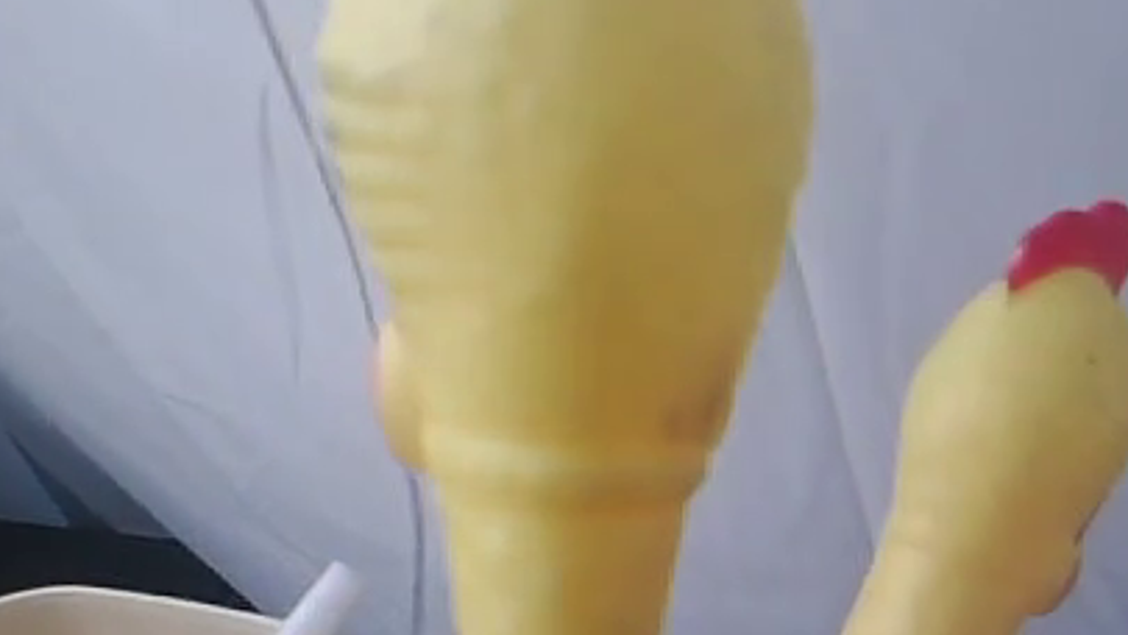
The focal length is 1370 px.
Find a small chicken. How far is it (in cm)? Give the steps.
Location: (1037, 388)
Opposite edges: (892, 504), (1068, 587)
Span in pixels = √((1068 - 892)² + (587 - 504)²) = 195 px
Real span ≈ 3.2 cm
Depth = focal length × real span / span in pixels = 1370 × 3.2 / 195 = 22.5 cm
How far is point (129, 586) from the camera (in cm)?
93.7
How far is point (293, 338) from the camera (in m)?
0.484
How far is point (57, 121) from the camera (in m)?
0.474
